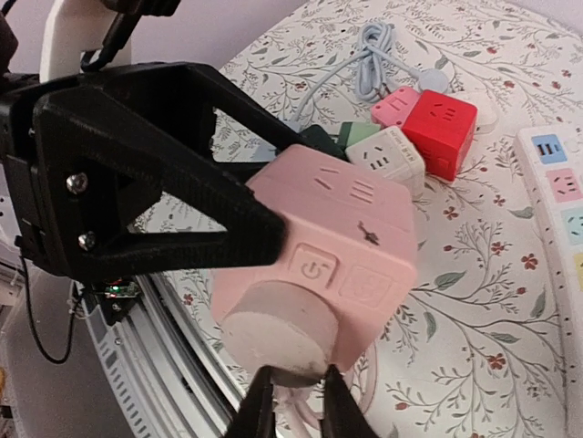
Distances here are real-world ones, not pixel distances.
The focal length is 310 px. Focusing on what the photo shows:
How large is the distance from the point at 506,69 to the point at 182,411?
1.905 ft

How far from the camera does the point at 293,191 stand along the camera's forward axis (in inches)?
3.75

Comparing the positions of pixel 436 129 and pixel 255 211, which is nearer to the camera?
pixel 255 211

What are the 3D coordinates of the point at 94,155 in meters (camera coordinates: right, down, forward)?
(-0.052, -0.016, 0.070)

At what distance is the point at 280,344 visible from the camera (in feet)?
0.269

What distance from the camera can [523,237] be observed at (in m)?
0.239

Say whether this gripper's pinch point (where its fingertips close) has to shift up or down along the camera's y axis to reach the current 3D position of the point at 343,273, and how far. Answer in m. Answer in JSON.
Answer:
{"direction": "up", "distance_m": 0.037}

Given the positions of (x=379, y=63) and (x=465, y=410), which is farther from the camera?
(x=379, y=63)

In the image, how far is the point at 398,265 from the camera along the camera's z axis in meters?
0.079

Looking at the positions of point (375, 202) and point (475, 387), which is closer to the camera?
point (375, 202)

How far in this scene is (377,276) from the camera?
0.082 meters

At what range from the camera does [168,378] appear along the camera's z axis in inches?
11.99

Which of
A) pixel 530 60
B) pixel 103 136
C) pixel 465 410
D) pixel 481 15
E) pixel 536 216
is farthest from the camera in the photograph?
pixel 481 15

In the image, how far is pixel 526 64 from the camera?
0.309 m

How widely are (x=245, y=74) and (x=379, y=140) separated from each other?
319 millimetres

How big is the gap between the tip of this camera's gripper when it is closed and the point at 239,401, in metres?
0.228

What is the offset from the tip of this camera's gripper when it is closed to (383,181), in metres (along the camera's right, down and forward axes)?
(0.034, -0.067, 0.025)

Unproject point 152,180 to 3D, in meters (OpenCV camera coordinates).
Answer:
(-0.036, -0.010, 0.075)

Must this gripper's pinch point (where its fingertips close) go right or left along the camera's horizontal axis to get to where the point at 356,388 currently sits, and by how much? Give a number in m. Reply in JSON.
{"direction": "right", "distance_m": 0.055}

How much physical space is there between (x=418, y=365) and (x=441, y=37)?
43.9 centimetres

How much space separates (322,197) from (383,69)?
0.333 meters

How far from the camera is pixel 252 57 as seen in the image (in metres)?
0.504

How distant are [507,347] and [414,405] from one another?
9.6 centimetres

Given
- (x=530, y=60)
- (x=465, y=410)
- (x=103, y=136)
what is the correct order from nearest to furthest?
(x=103, y=136)
(x=465, y=410)
(x=530, y=60)

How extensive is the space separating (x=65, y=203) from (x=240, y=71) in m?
0.488

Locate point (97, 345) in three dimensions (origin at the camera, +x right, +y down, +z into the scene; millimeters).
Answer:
(-278, 182, 358)

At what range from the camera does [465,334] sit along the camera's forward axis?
22.8cm
